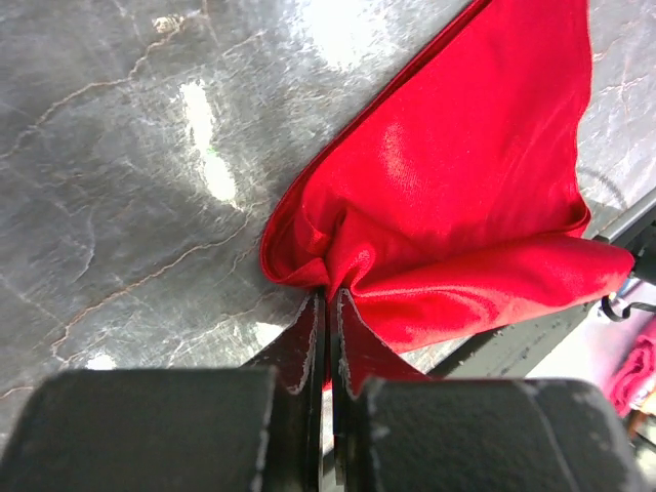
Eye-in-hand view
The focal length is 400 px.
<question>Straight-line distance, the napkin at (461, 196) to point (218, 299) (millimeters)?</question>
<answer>122 mm</answer>
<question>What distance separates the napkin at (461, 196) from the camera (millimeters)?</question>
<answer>192 mm</answer>
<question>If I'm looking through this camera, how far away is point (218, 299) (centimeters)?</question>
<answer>13.7 cm</answer>
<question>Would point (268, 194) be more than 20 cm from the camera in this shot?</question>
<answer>no</answer>
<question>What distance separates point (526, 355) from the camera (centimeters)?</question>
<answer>37.0 cm</answer>
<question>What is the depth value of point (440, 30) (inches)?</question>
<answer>5.7 in</answer>
